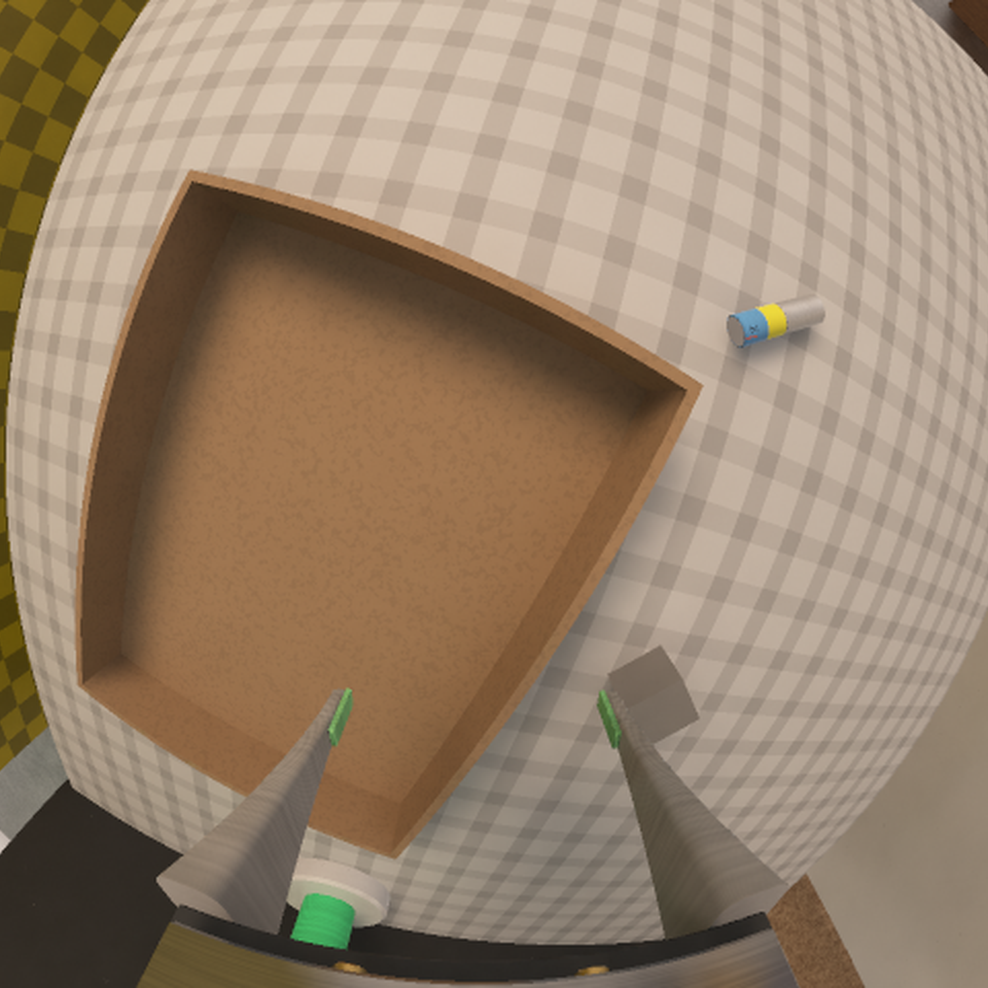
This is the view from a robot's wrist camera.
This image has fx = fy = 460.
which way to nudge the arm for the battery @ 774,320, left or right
right
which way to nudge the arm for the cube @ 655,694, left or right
right
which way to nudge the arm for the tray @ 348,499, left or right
left
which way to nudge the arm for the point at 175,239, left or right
left
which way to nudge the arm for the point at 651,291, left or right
right
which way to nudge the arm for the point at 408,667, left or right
left
